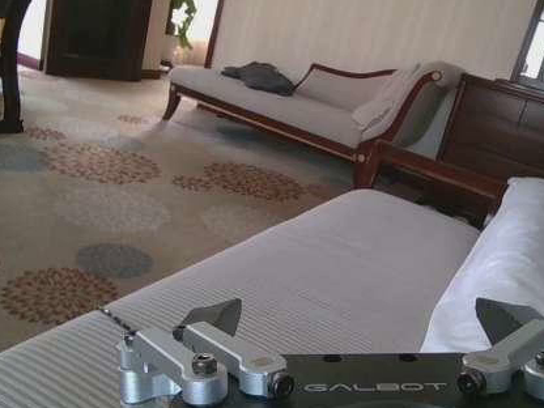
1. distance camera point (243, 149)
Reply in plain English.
Point (243, 149) has a depth from the camera of 344 centimeters.
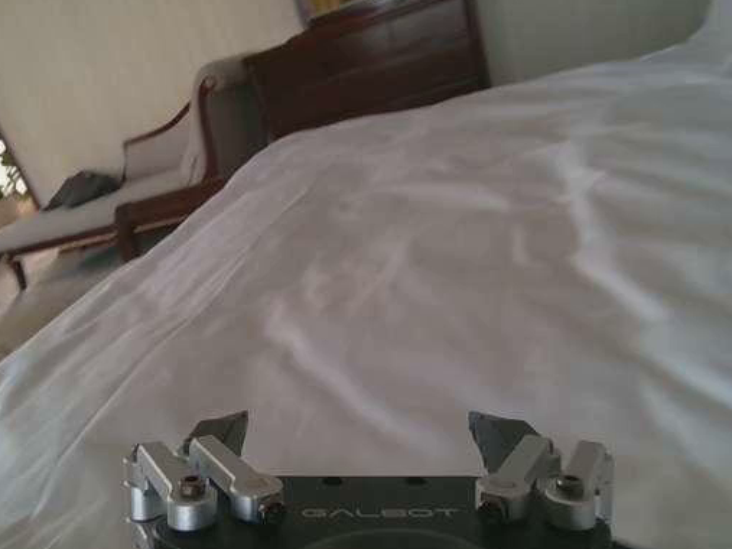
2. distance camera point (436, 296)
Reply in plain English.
Point (436, 296) has a depth from the camera of 47 centimeters.
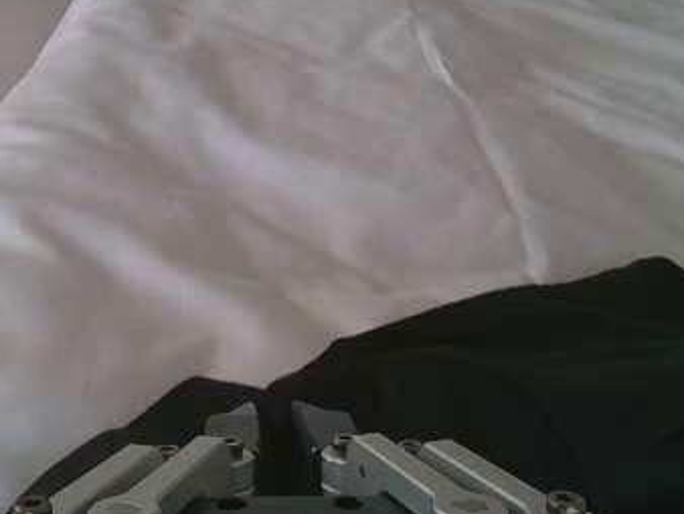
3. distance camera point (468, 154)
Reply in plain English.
Point (468, 154) has a depth from the camera of 46 centimeters.
